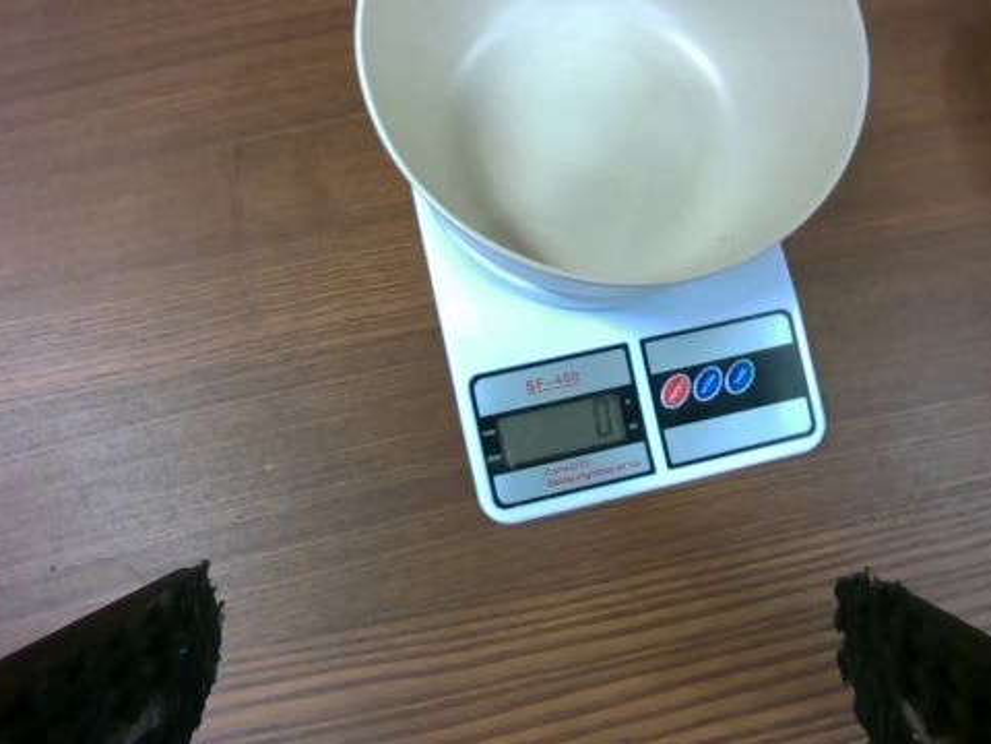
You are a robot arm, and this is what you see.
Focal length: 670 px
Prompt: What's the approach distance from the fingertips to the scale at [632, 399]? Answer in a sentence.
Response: The along-axis distance from the fingertips to the scale at [632, 399] works out to 17.5 cm.

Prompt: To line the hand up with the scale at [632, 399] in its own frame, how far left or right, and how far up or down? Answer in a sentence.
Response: In the gripper frame, pointing the fingers straight at the scale at [632, 399] calls for a shift of 3.7 cm to the right and 6.0 cm down.

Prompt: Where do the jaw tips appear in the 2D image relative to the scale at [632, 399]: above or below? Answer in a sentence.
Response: In the 2D image, the jaw tips are below the scale at [632, 399].

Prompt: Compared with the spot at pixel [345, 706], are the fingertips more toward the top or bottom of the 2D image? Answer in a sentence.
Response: The fingertips are nearer the top of the 2D image than the spot at pixel [345, 706].

